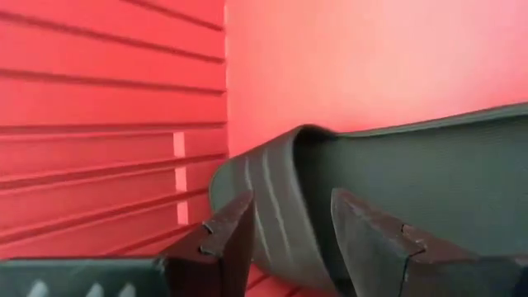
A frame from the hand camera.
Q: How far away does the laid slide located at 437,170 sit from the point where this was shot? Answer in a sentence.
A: The photo places the laid slide located at 437,170 at a depth of 14 centimeters.
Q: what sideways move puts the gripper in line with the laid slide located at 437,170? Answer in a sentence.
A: Seen from the wrist camera, the laid slide located at 437,170 is offset from the fingertips by 8 centimeters right.
